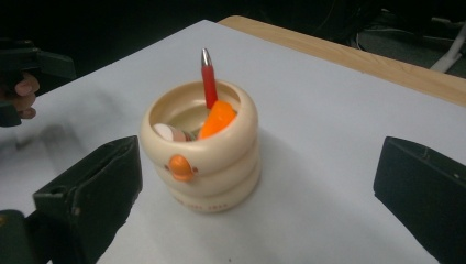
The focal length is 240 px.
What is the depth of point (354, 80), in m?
0.35
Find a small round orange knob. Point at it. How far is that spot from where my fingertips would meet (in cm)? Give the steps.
Where the fingertips would meet: pixel (251, 145), depth ≈ 11.2 cm
Small round orange knob: pixel (179, 167), depth ≈ 17.1 cm
Ahead = object depth - fingertip depth = 17.1 - 11.2 = 5.9 cm
Right of the fingertips ≈ -4.7 cm
Down from the fingertips ≈ 1.9 cm
Distance = √(ahead² + right² + down²) = √(5.9² + (-4.7)² + 1.9²) = 7.8 cm
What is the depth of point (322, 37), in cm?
146.0
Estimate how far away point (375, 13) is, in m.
1.72
